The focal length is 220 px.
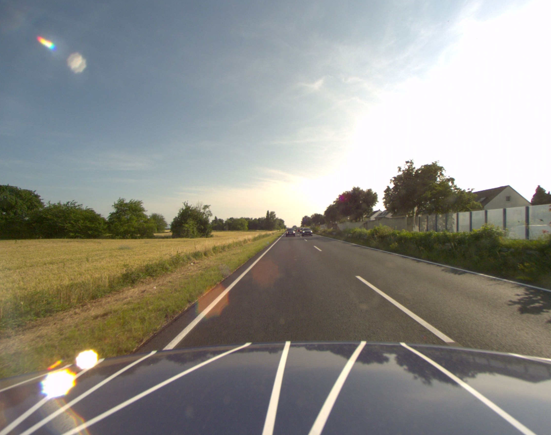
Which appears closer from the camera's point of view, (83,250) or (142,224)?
(83,250)

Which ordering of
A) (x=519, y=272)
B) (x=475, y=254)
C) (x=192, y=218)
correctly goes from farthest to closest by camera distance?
(x=192, y=218)
(x=475, y=254)
(x=519, y=272)

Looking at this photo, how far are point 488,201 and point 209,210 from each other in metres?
66.7

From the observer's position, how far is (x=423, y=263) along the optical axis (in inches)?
356

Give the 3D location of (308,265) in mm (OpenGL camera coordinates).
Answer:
(1487, -2116, -9671)

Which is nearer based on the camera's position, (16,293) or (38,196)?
(16,293)

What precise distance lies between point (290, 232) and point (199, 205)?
1252 inches

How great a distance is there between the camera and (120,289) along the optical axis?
9.25 metres

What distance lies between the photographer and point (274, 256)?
42.4 feet

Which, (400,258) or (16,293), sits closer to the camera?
(16,293)

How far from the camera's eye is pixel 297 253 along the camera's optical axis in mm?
14483

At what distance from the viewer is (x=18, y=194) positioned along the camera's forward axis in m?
48.0

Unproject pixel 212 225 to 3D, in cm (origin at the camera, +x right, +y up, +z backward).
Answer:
(-1430, -202, -5304)

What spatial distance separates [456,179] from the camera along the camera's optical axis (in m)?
39.5

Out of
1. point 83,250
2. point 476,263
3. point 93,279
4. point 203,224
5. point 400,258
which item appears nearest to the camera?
point 476,263

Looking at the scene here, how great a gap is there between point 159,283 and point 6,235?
57.7 meters

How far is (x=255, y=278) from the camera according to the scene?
7588 millimetres

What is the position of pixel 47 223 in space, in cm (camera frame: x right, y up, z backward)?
(-4268, -138, -4483)

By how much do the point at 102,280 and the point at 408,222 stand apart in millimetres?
39680

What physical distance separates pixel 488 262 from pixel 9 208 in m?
70.8

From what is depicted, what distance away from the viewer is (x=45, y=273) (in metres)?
10.8

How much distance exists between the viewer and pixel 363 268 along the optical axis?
27.8 ft

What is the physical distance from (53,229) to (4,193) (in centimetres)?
1140
